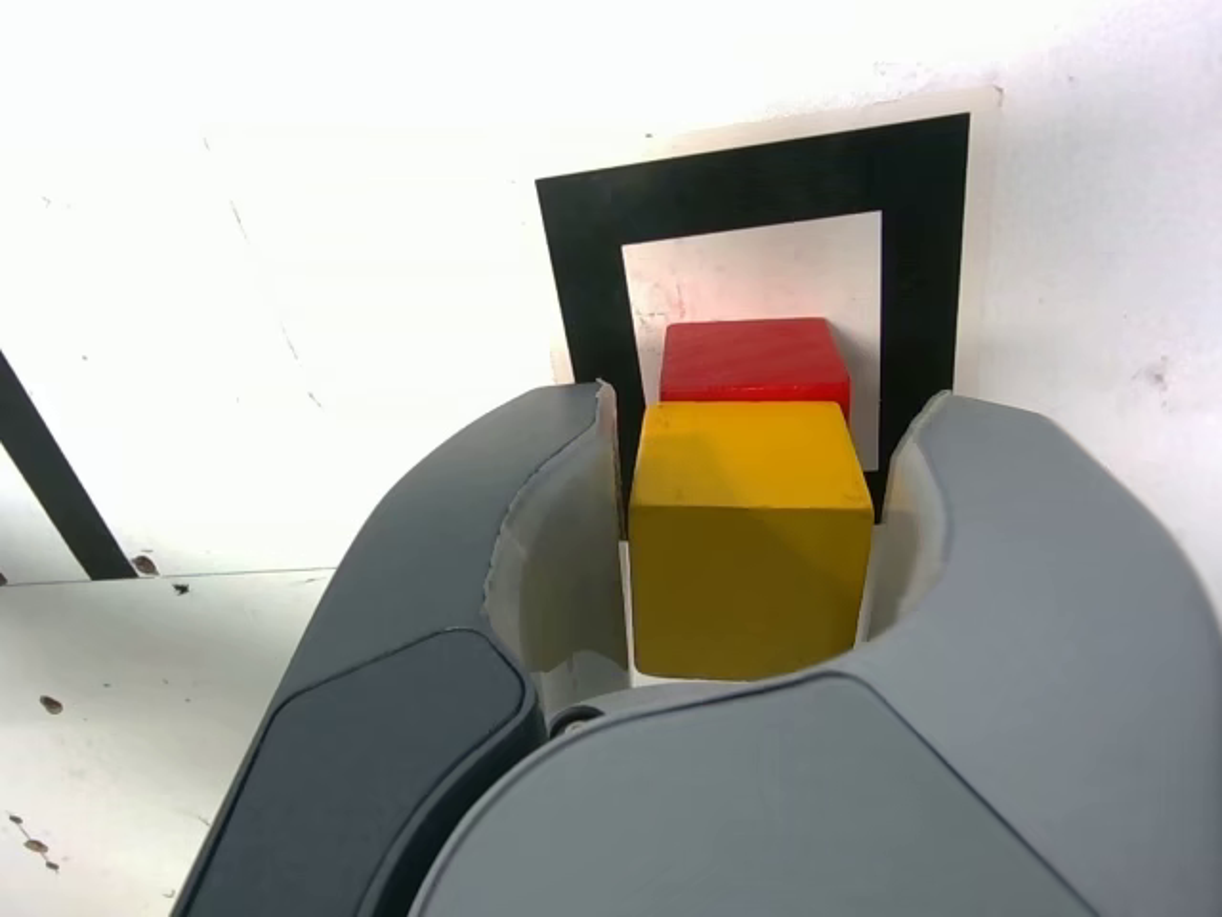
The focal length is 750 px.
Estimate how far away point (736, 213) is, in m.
0.176
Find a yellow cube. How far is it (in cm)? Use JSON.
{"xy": [749, 511], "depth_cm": 12.1}
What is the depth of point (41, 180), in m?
0.193
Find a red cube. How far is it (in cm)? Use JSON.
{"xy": [760, 358], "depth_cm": 16.7}
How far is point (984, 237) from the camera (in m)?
0.172
